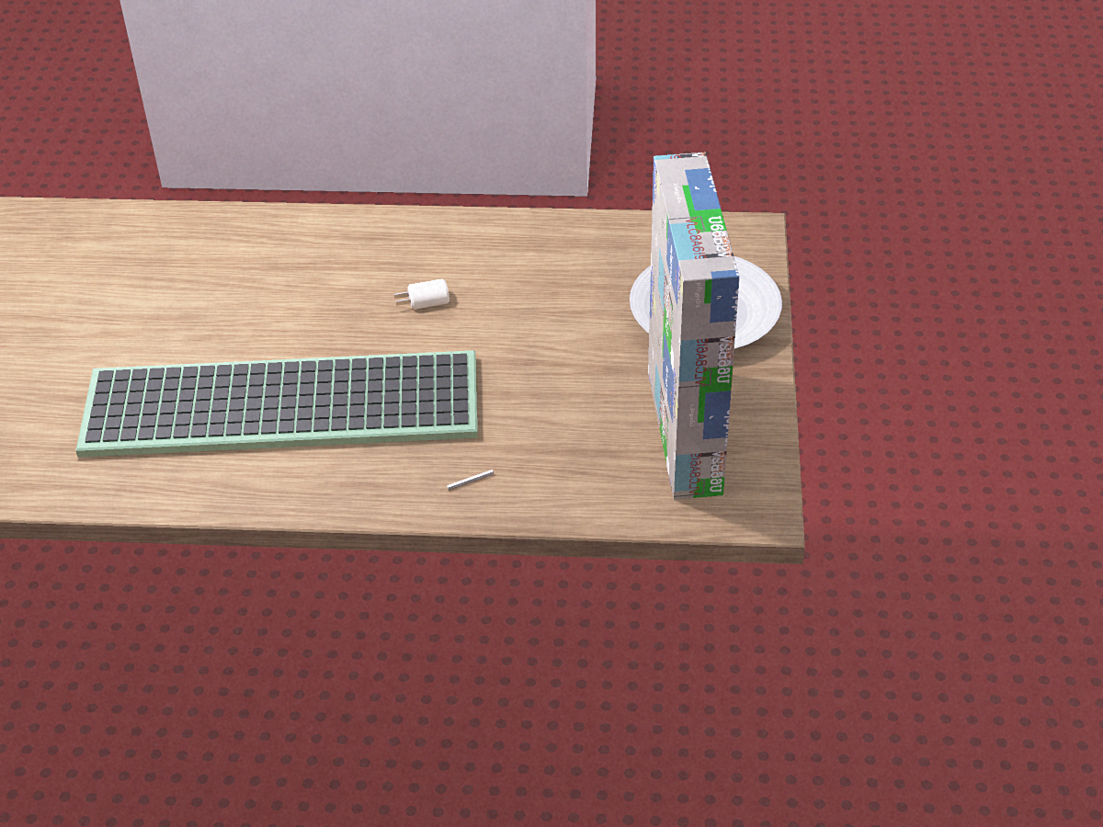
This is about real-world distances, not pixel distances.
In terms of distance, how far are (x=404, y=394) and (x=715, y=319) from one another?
42.3 centimetres

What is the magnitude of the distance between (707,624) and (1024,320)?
3.068ft

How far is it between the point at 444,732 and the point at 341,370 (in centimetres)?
79.7

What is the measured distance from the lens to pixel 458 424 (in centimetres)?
185.9

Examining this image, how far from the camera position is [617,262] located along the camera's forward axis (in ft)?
6.796

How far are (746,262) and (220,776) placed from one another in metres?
1.096

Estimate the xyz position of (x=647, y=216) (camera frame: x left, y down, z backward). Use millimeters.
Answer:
(-120, -246, -2134)

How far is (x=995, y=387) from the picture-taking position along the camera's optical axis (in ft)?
9.888

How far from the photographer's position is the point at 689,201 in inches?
65.57

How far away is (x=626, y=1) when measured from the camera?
3943 mm

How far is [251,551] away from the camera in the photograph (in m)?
2.778

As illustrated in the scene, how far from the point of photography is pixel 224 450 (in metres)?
1.859

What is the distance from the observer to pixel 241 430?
1.860 meters

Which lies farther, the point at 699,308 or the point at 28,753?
the point at 28,753

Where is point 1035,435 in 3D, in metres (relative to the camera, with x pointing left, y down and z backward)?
(-0.829, 0.037, -2.929)

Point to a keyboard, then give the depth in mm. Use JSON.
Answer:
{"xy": [279, 403], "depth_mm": 1889}

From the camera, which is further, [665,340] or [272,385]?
[272,385]

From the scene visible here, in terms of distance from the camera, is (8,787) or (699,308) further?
(8,787)
